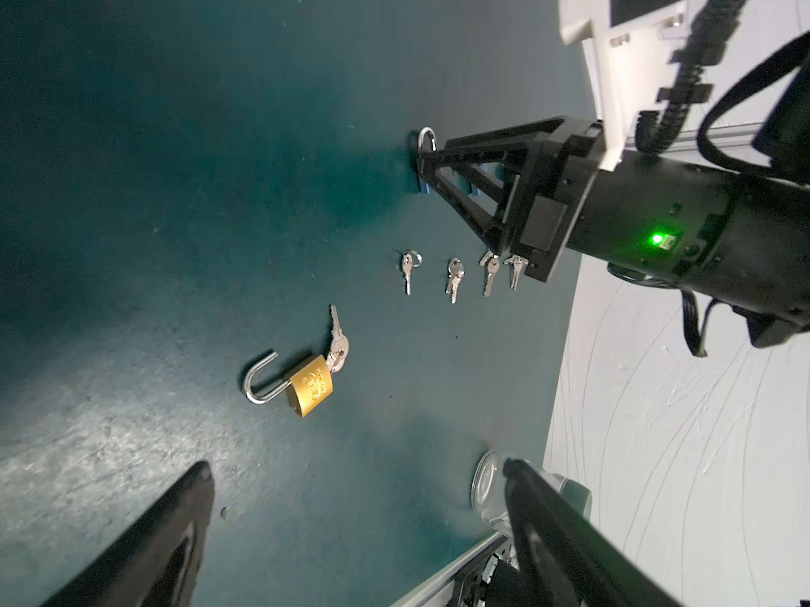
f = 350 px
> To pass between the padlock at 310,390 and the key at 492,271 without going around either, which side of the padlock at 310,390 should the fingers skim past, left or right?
right
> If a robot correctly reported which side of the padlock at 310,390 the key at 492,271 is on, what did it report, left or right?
right
